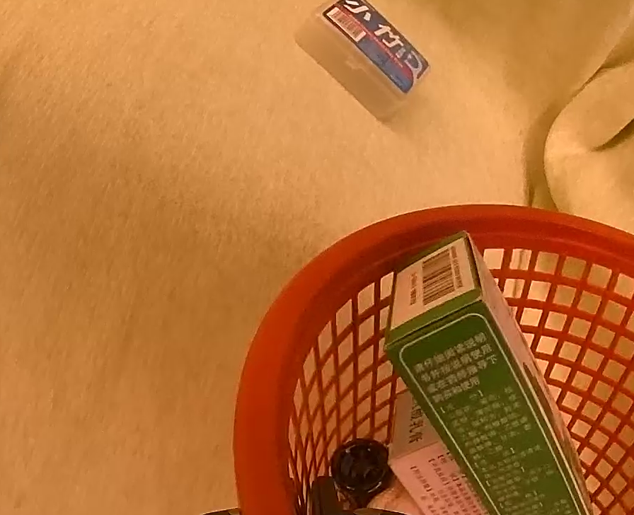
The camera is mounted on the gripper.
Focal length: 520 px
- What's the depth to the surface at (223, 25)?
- 33.3 cm
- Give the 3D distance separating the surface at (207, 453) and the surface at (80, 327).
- 8.8 cm
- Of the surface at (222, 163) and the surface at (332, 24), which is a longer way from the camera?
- The surface at (332, 24)
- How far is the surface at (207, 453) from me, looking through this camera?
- 24.3 cm
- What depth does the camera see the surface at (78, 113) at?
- 26.2 cm
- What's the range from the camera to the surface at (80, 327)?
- 23.2 cm
